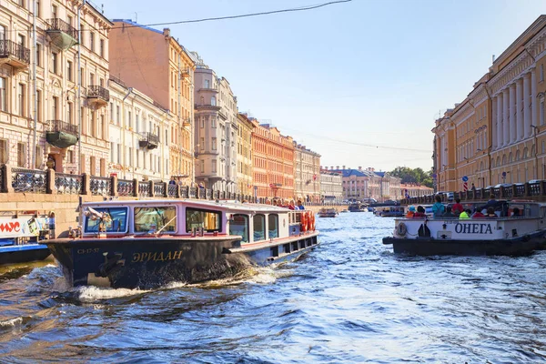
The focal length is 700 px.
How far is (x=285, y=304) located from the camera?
49.1ft

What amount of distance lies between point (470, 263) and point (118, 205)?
1162 centimetres

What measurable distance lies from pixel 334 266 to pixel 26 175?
11.8 m

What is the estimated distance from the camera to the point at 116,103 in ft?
163

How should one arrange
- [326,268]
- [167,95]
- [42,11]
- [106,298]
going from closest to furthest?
[106,298] → [326,268] → [42,11] → [167,95]

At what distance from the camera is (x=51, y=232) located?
25281 millimetres

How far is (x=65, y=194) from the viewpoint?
2861 cm

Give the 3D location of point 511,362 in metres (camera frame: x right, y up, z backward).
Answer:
(3.34, -2.53, -9.79)

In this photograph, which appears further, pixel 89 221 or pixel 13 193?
pixel 13 193

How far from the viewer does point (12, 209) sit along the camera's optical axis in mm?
23781

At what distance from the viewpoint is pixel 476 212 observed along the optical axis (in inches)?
993

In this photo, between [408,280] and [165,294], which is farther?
[408,280]

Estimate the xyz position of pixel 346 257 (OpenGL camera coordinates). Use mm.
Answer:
(2954, -3028, -28203)

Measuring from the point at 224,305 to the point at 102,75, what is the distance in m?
35.4

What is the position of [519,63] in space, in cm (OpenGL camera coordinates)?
(2198, 1060, -6244)

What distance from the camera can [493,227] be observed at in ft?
79.0

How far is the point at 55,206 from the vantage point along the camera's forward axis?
89.0 ft

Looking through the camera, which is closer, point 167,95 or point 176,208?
point 176,208

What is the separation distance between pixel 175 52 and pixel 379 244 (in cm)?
3659

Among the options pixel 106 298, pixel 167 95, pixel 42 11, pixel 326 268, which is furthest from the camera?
pixel 167 95

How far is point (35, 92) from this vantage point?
3641 cm

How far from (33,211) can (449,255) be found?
14.8 metres

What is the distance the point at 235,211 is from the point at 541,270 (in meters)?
9.06
